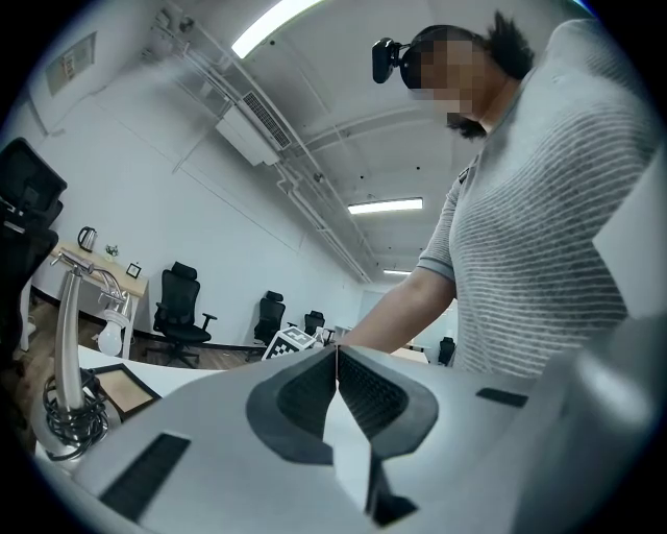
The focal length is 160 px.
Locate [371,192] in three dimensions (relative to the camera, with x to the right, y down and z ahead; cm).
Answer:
(83.3, -158.5, 311.3)

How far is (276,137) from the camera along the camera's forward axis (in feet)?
5.436

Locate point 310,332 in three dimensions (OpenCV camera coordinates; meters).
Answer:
(-0.489, 1.434, 3.276)

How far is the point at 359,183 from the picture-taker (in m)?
2.957

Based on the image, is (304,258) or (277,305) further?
(304,258)

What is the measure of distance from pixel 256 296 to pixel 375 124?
3.286 meters

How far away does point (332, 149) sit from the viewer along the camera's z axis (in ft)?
7.678

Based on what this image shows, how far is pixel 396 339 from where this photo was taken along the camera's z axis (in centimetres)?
28.9

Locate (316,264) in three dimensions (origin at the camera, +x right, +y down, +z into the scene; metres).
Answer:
(-0.402, -0.060, 3.903)

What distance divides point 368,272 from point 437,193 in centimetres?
394.7

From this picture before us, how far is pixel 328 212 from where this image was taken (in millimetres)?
3662

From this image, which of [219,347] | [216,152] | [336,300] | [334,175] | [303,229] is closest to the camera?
[216,152]

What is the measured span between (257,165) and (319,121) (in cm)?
129.9

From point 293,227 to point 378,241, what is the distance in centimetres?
287.1

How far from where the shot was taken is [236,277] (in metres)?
2.267

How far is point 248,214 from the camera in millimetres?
2345

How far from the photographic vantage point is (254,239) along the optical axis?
2494 mm

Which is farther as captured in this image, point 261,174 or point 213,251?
point 261,174

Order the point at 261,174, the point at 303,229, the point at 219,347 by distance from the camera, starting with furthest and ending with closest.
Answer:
1. the point at 303,229
2. the point at 261,174
3. the point at 219,347

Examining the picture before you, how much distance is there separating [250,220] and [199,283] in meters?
1.258

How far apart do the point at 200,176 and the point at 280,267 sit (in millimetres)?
2045

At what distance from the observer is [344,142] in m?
2.156

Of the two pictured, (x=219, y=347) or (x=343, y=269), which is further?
(x=343, y=269)
